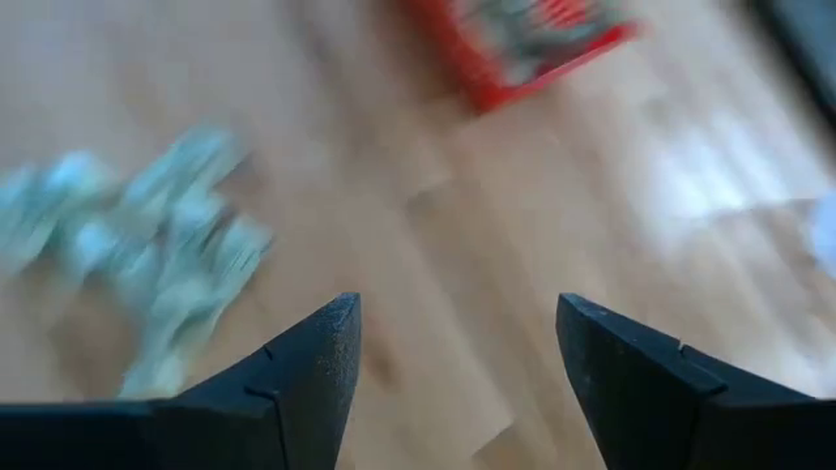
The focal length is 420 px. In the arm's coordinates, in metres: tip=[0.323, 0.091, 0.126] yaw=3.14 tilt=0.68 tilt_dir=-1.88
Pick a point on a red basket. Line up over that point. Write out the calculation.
Red basket: at (474, 67)
Spot straight below the gripper: (386, 335)
Offset right in the image ≈ 0.040 m
Offset up in the image ≈ 0.147 m
Image right, in the arm's axes = (cos(yaw), sin(yaw)) = (cos(3.14), sin(3.14)) = (-1.000, 0.002)
Image up, in the arm's axes = (-sin(yaw), cos(yaw)) = (-0.002, -1.000)
Move = offset right × image right + offset up × image up = 0.040 × (-1.000, 0.002) + 0.147 × (-0.002, -1.000) = (-0.040, -0.147) m
Goal = tip + move = (0.323, 0.091) + (-0.040, -0.147) = (0.283, -0.056) m
Distance to move = √((-0.040)² + (-0.147)²) = 0.152 m
Already lined up (within 0.02 m)? 0.152 ≥ 0.02, so no
